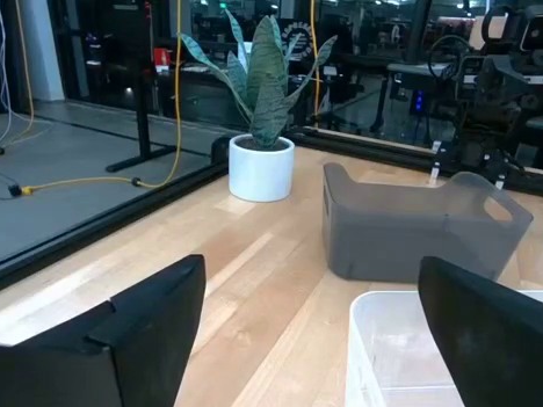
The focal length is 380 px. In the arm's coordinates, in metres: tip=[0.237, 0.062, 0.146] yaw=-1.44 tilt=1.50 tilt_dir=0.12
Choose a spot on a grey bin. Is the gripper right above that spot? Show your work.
Grey bin: pixel (392, 225)
Where the gripper would land: below the image
Gap right in the image ≈ 0.106 m
Gap up in the image ≈ 0.223 m
Image right, in the arm's axes = (cos(yaw), sin(yaw)) = (cos(-1.44), sin(-1.44)) = (0.130, -0.991)
Image up, in the arm's axes = (-sin(yaw), cos(yaw)) = (0.991, 0.130)
Move = gap right × image right + gap up × image up = 0.106 × (0.130, -0.991) + 0.223 × (0.991, 0.130) = (0.235, -0.076) m
Target = tip + move = (0.237, 0.062) + (0.235, -0.076) = (0.472, -0.014) m
Distance to move = √(0.235² + (-0.076)²) = 0.247 m
Lined up (within 0.02 m)? 0.247 ≥ 0.02, so no
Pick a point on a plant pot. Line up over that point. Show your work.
Plant pot: pixel (260, 168)
Where the gripper would land: below the image
Gap right in the image ≈ -0.025 m
Gap up in the image ≈ 0.423 m
Image right, in the arm's axes = (cos(yaw), sin(yaw)) = (cos(-1.44), sin(-1.44)) = (0.130, -0.991)
Image up, in the arm's axes = (-sin(yaw), cos(yaw)) = (0.991, 0.130)
Move = gap right × image right + gap up × image up = -0.025 × (0.130, -0.991) + 0.423 × (0.991, 0.130) = (0.416, 0.080) m
Target = tip + move = (0.237, 0.062) + (0.416, 0.080) = (0.653, 0.142) m
Distance to move = √(0.416² + 0.080²) = 0.424 m
Lined up before moving (within 0.02 m)? 0.424 ≥ 0.02, so no
